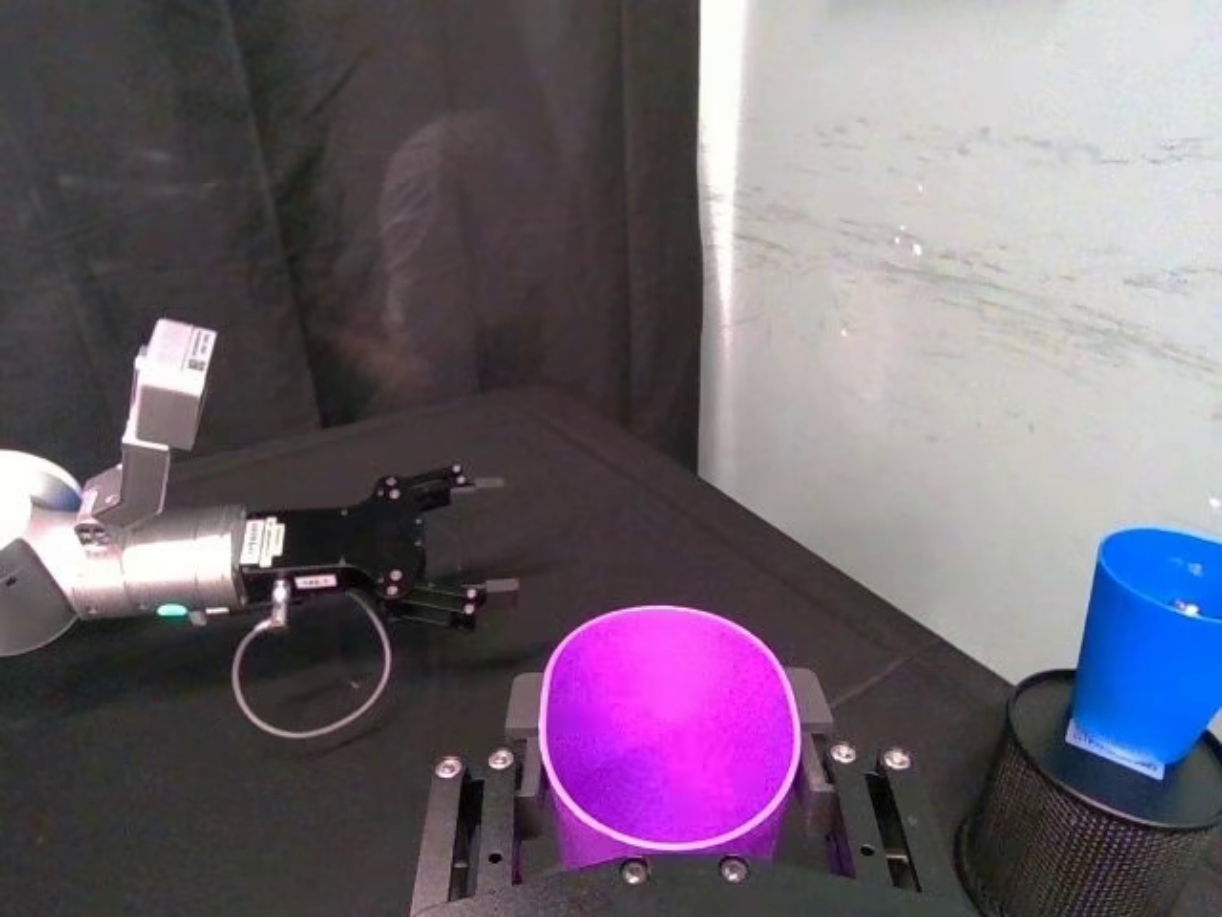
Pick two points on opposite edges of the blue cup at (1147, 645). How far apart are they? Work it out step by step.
Real size ≈ 9.4 cm
Edge pixels: (1147, 530), (1147, 761)
Size in the image = 761 − 530 = 231 px
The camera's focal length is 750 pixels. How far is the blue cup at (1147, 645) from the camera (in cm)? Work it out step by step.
Depth = focal length × real size / size in the image = 750 × 9.4 / 231 = 30.5 cm
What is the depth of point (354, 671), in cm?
49.4
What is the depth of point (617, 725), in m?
0.17
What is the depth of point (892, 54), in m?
0.73
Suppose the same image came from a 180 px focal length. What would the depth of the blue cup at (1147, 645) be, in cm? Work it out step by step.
Depth = focal length × real size / size in the image = 180 × 9.4 / 231 = 7.3 cm
